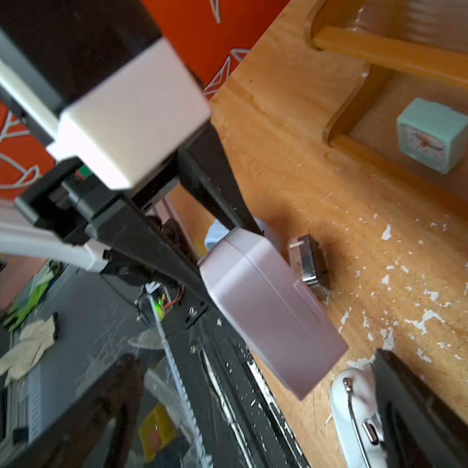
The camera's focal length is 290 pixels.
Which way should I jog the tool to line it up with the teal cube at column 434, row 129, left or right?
Right.
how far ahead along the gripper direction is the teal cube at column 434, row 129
22.4 cm.
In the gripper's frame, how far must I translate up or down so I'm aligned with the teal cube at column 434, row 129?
2.2 cm up.
